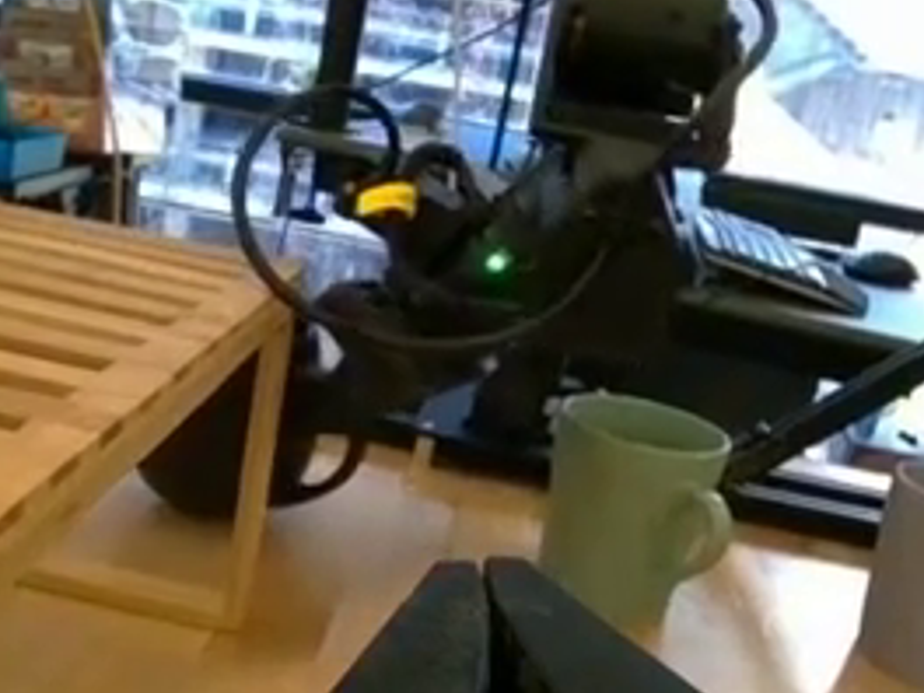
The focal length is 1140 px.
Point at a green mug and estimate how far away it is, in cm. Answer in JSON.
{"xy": [631, 512], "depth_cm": 57.3}
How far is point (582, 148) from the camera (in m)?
0.466
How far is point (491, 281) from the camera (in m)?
0.505
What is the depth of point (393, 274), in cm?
52.8
